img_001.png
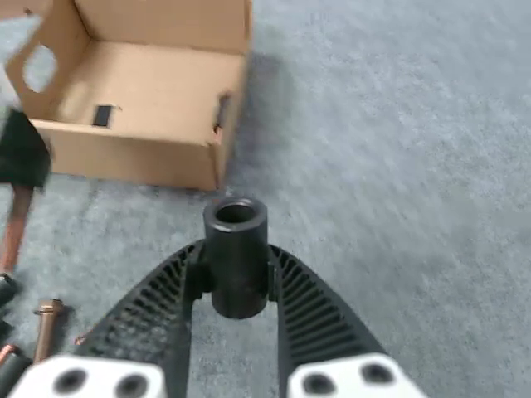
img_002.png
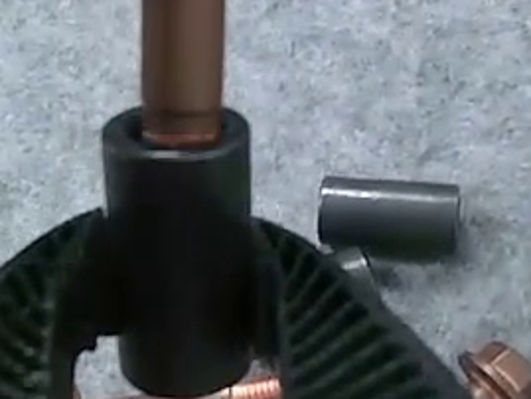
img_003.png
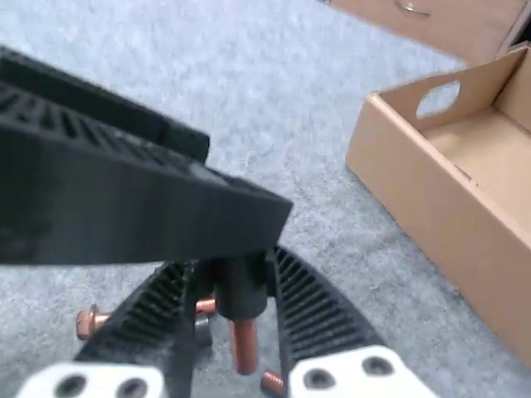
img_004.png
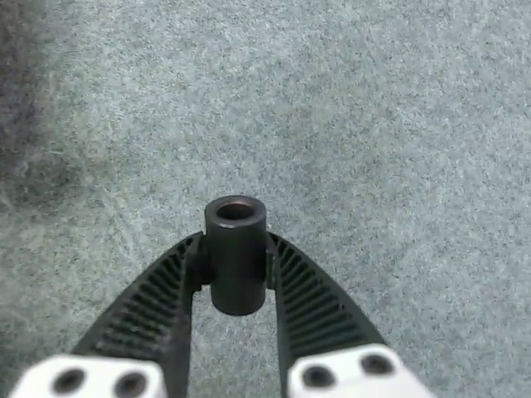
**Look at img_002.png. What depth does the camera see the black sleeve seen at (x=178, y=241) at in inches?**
approx. 4.7in

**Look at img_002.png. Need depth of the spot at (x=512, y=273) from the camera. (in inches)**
approx. 9.0in

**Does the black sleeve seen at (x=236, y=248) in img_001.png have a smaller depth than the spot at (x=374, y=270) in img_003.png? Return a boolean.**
true

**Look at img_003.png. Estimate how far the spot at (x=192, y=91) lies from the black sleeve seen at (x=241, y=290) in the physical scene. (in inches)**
approx. 10.7in

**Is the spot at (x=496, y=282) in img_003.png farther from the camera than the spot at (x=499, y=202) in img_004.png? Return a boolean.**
false

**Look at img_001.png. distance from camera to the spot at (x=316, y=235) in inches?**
approx. 12.1in

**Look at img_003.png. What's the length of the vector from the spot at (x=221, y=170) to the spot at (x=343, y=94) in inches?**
approx. 5.6in

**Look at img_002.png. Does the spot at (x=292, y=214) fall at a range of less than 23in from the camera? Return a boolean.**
true

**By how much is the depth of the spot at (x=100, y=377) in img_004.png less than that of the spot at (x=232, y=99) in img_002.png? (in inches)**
7.9in

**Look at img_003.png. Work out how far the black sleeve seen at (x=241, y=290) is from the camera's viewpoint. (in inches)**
approx. 4.9in

